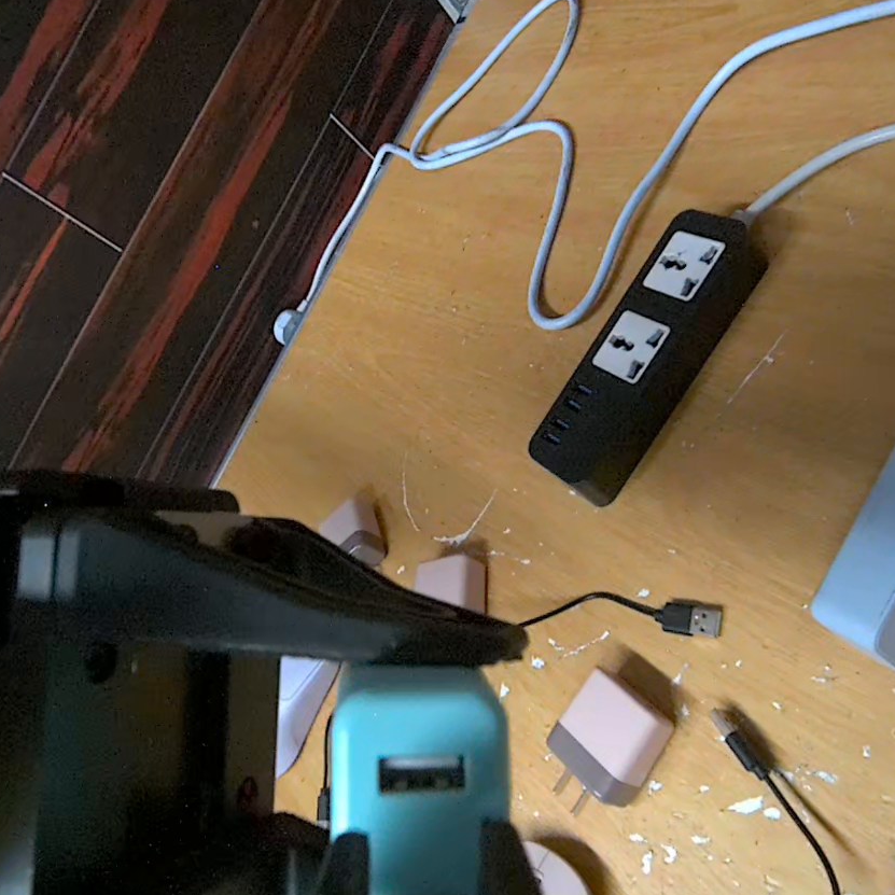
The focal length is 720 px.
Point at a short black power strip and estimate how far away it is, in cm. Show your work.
Location: (680, 307)
Edges: (608, 324), (692, 380)
Span in pixels = sqrt((692 - 608)^2 + (380 - 324)^2) = 101 px
Actual span: about 5.4 cm
Distance = focal length * actual span / span in pixels = 720 * 5.4 / 101 = 38.5 cm
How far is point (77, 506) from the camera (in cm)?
14.1
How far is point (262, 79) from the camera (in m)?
0.705
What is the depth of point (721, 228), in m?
0.387
